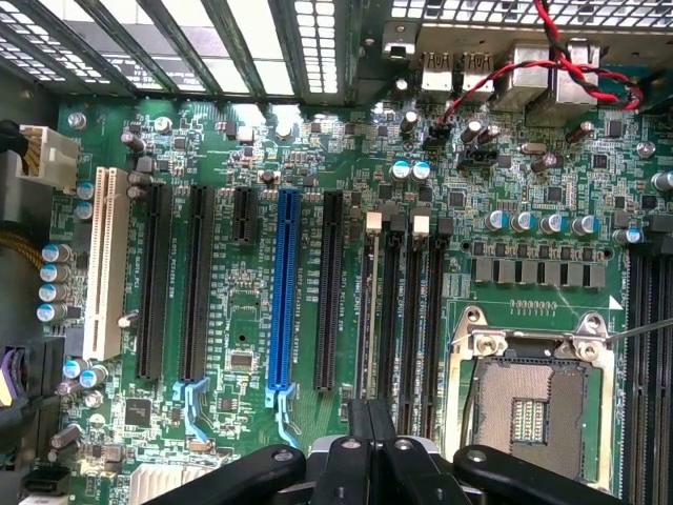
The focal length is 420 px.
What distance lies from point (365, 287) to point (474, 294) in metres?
0.051

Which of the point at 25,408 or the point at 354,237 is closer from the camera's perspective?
the point at 25,408

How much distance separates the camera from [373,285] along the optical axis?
18.5cm

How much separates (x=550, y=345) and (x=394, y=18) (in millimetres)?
158

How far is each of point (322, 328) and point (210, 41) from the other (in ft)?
0.404

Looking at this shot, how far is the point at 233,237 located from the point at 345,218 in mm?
52

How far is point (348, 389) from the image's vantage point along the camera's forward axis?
0.193m

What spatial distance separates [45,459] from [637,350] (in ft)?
0.902

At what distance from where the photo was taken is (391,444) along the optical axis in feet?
0.339

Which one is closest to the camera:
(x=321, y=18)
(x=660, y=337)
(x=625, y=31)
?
(x=321, y=18)

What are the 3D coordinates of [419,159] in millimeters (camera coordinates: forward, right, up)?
(196, 40, 46)

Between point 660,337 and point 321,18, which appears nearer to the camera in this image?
point 321,18

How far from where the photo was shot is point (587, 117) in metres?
0.195

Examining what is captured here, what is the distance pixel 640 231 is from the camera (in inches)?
7.57

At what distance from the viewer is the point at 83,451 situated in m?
0.194

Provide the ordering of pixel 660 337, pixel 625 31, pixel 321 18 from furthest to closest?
pixel 660 337, pixel 625 31, pixel 321 18

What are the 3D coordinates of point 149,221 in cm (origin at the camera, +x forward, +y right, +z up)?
(18.8, -8.5, 1.6)

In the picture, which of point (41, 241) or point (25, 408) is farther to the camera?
point (41, 241)

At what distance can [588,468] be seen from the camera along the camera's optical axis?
189 mm

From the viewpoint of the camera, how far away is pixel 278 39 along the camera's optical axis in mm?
142

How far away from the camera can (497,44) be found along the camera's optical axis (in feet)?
0.560

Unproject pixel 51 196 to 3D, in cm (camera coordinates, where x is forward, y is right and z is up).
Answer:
(19.7, -13.7, 2.9)

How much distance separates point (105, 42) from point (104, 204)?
66 mm
